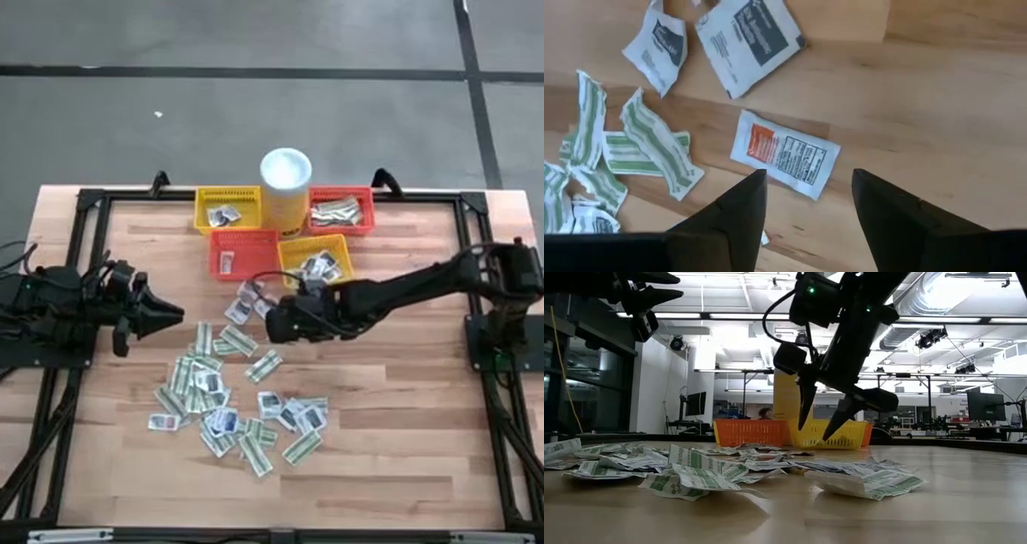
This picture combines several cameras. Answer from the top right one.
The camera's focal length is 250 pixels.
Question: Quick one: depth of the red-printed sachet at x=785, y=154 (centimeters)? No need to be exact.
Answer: Around 14 cm.

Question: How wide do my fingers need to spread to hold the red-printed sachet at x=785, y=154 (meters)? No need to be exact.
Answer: Around 0.03 m.

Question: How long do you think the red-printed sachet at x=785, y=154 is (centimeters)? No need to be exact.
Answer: Around 6 cm.

